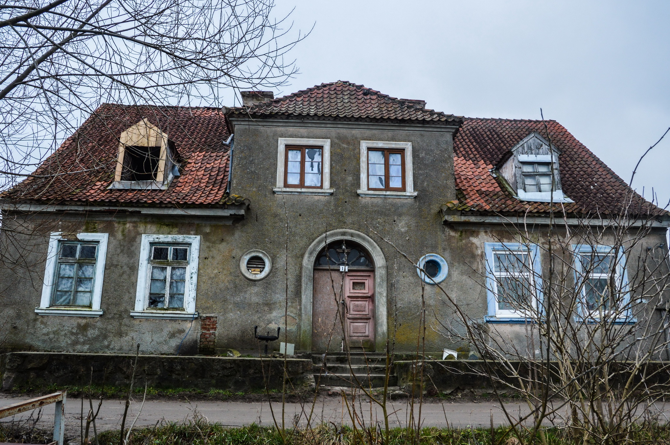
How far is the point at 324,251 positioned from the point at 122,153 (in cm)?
531

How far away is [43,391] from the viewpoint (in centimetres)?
920

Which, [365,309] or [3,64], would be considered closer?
[3,64]

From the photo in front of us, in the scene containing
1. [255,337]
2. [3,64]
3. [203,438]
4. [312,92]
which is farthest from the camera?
[312,92]

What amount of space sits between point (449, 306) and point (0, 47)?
33.1 feet

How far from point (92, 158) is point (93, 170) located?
0.44 ft

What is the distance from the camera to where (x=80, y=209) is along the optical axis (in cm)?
1216

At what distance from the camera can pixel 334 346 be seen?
12265mm

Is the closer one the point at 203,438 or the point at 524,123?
the point at 203,438

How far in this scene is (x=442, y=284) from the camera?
1253 cm

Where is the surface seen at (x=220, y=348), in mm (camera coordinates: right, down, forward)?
(-2624, 2905, 11631)

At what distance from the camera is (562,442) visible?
5.31 meters

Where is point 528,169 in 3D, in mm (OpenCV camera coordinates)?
(5249, -1450, 13849)

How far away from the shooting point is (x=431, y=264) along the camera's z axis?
12494 millimetres

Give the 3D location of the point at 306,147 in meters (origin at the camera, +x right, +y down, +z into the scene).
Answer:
(-0.75, -1.94, 13.19)

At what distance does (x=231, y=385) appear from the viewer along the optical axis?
9.40 m

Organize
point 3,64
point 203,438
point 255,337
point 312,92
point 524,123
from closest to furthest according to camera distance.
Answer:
point 3,64 → point 203,438 → point 255,337 → point 312,92 → point 524,123

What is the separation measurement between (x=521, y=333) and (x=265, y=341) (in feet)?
20.2

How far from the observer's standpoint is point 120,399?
890 centimetres

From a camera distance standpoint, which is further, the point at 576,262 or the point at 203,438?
the point at 576,262

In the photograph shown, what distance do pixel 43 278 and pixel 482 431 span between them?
10.2 meters

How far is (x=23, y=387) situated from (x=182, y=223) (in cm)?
476

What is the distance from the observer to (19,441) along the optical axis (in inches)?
236
